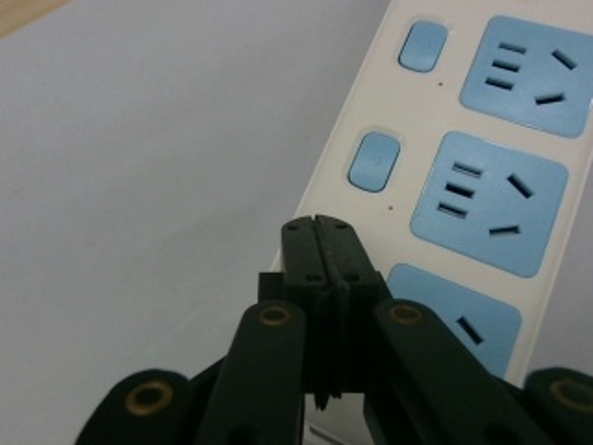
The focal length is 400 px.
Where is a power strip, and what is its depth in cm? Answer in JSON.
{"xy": [480, 186], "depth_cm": 11.1}
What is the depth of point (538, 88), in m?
0.115
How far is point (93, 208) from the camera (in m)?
0.162
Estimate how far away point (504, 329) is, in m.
0.101
